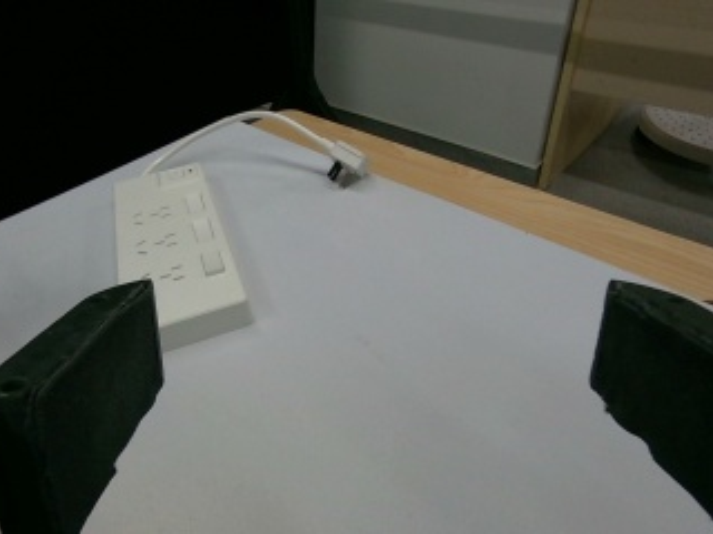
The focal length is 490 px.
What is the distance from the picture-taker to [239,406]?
290 millimetres

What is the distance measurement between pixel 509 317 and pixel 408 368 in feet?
0.269

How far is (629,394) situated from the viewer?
0.088 meters

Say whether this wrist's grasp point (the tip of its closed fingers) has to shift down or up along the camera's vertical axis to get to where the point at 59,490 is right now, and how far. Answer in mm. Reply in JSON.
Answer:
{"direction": "down", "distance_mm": 21}

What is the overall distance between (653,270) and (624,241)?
39mm

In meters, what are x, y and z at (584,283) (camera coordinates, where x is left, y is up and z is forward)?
(-0.164, -0.012, 0.356)

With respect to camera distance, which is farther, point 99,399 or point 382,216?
point 382,216

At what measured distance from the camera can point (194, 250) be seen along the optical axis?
0.368 metres

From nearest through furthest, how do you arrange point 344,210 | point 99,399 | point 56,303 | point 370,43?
point 99,399, point 56,303, point 344,210, point 370,43

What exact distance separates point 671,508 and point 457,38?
138.8 centimetres

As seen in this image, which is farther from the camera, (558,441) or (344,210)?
(344,210)

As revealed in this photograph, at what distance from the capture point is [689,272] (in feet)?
1.260

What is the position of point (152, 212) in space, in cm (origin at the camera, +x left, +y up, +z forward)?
(17.7, 4.7, 41.0)

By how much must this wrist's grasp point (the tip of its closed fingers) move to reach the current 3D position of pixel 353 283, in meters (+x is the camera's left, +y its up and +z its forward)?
(0.006, -0.006, 0.254)

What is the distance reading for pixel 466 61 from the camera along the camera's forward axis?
141.0 cm

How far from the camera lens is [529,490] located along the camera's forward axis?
0.247 m

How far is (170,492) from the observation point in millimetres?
251

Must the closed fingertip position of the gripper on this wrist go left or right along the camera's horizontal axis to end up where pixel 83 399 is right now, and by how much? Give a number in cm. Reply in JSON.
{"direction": "left", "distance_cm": 4.0}

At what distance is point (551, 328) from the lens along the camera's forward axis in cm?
32.7

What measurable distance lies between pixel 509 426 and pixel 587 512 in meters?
0.054

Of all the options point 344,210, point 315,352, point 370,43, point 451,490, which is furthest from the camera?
point 370,43

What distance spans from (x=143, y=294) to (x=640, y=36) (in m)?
1.406

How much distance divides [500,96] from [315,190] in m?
1.131

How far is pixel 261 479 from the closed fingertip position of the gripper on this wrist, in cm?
18.6

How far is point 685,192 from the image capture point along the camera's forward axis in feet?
4.798

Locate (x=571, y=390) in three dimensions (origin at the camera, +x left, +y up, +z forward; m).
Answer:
(-0.126, -0.073, 0.290)

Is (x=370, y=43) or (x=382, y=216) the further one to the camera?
(x=370, y=43)
